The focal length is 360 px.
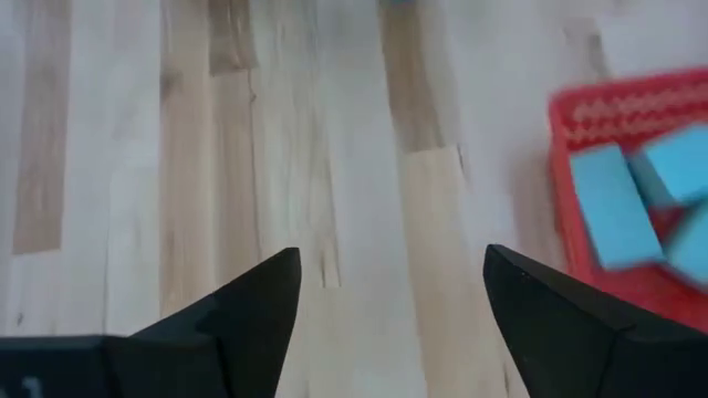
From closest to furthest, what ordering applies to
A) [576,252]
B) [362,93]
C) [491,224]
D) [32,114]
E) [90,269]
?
1. [576,252]
2. [491,224]
3. [362,93]
4. [90,269]
5. [32,114]

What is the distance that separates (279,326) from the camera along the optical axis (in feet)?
0.285

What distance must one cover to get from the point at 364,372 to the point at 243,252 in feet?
0.355

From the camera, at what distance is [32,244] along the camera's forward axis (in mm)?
277

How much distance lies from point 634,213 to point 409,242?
0.383 feet

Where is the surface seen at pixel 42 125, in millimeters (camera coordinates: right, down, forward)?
(-265, -65, 296)

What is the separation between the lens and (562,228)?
20.1 cm

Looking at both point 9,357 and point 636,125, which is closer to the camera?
point 9,357

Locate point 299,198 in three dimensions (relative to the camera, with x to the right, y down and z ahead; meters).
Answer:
(-0.040, -0.003, 0.238)

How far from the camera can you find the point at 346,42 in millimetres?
250

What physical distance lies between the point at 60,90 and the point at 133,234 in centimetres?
15.3

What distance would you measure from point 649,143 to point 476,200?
9.3 cm

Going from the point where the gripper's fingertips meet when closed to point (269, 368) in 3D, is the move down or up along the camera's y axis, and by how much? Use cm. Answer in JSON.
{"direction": "down", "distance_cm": 2.0}

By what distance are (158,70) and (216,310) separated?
28.1 cm

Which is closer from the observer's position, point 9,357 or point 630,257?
point 9,357

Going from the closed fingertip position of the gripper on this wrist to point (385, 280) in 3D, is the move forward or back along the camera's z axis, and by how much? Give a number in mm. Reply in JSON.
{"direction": "forward", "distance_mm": 108}

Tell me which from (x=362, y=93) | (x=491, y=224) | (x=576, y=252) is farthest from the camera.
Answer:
(x=362, y=93)

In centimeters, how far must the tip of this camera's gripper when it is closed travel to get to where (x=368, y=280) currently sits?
11.4

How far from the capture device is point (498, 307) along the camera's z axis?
3.74 inches

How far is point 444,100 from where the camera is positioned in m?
0.229

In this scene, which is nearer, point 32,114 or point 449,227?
point 449,227

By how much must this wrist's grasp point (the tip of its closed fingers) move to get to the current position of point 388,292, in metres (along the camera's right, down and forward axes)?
(0.007, 0.036, 0.106)

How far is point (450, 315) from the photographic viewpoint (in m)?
0.206

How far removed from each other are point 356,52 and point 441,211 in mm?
125

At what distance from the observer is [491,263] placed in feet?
0.323

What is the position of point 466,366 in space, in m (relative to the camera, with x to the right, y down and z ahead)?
(0.060, 0.092, 0.200)

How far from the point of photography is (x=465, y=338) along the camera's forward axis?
0.202 meters
